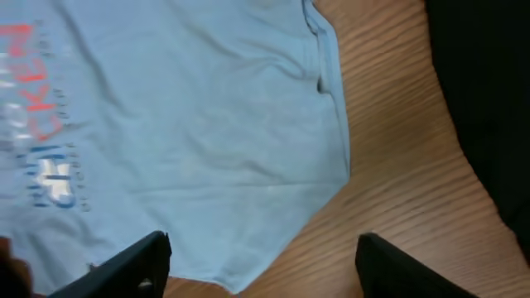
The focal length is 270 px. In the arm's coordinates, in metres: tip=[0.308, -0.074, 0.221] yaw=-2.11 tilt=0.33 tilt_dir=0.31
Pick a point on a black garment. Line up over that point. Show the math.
Black garment: pixel (479, 28)
Spot straight below the gripper: (312, 137)
Error right in the picture ≈ 0.148 m
Error up in the picture ≈ 0.112 m
Picture right, in the arm's axes = (cos(yaw), sin(yaw)) = (cos(-2.11), sin(-2.11)) = (-0.513, -0.858)
Picture up, in the arm's axes = (-sin(yaw), cos(yaw)) = (0.858, -0.513)
Move = error right × picture right + error up × picture up = 0.148 × (-0.513, -0.858) + 0.112 × (0.858, -0.513) = (0.020, -0.184) m
Goal = tip + move = (0.308, -0.074) + (0.020, -0.184) = (0.328, -0.258) m
Distance to move = √(0.020² + (-0.184)²) = 0.185 m
Already lined up (within 0.02 m)? 0.185 ≥ 0.02, so no
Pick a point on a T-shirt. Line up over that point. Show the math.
T-shirt: pixel (174, 121)
Spot straight below the gripper: (312, 137)
Error right in the picture ≈ -0.183 m
Error up in the picture ≈ 0.012 m
Picture right, in the arm's axes = (cos(yaw), sin(yaw)) = (cos(-2.11), sin(-2.11)) = (-0.513, -0.858)
Picture up, in the arm's axes = (-sin(yaw), cos(yaw)) = (0.858, -0.513)
Move = error right × picture right + error up × picture up = -0.183 × (-0.513, -0.858) + 0.012 × (0.858, -0.513) = (0.104, 0.151) m
Goal = tip + move = (0.308, -0.074) + (0.104, 0.151) = (0.412, 0.077) m
Distance to move = √(0.104² + 0.151²) = 0.183 m
Already lined up (within 0.02 m)? 0.183 ≥ 0.02, so no
